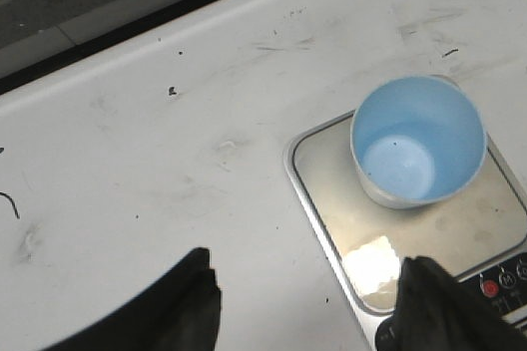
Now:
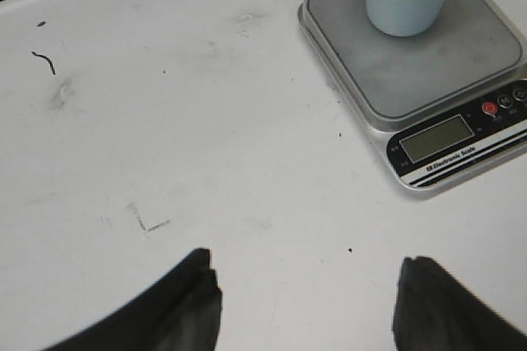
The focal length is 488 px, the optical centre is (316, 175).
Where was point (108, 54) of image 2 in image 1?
[75, 192]
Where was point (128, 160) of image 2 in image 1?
hidden
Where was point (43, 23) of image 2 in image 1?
[2, 149]
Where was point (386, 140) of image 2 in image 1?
[375, 326]
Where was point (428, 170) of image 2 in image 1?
out of view
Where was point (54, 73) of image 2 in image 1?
[18, 216]
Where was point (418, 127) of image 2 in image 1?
hidden
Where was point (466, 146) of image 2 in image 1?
hidden
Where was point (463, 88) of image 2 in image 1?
[461, 272]
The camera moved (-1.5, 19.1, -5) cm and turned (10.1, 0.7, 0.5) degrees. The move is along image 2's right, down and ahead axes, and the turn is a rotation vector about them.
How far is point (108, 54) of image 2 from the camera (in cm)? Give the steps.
In image 1: (75, 192)
Lens distortion: small
Without the rotation = (75, 192) rotated by (-10.1, -0.7, -0.5) degrees = (63, 282)
Parallax in y = 282 − 54 = 228 px
Pixels from centre = 282 − 175 = 107 px
Depth = (focal length × move down − pixels from centre × move ahead) ÷ parallax = (488 × 19.1 − 107 × (-5)) ÷ 228 = (9320.8 − (-535)) ÷ 228 = 9855.8 ÷ 228 = 43.2 cm
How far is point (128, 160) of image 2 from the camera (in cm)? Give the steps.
In image 1: hidden, so can't triangulate
Estimated depth ≈ 38.9 cm
